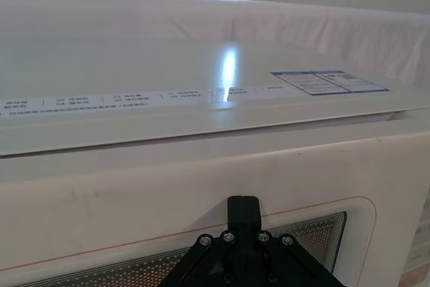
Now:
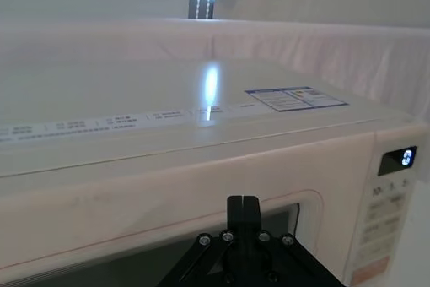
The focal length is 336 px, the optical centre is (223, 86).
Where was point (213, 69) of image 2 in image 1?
[233, 49]
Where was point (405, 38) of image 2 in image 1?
out of view
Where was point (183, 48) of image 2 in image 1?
[201, 28]
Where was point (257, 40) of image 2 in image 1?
[281, 22]
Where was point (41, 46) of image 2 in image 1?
[50, 21]
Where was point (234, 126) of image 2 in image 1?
[262, 109]
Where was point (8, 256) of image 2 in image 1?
out of view
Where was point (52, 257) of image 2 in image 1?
[42, 257]
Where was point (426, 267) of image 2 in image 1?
out of view
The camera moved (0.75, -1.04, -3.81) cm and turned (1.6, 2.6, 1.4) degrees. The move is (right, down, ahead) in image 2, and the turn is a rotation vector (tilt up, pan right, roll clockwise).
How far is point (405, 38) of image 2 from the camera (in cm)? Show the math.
In image 1: out of view, so can't triangulate
Estimated depth ≈ 88.0 cm
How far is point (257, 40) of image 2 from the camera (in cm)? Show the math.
In image 1: (281, 22)
Lens distortion: small
Corrected for the turn = (281, 22) rotated by (-1.6, -2.6, -1.4) degrees = (264, 31)
Parallax in y = 31 - 40 = -9 px, too small to triangulate
Estimated depth ≈ 62.8 cm
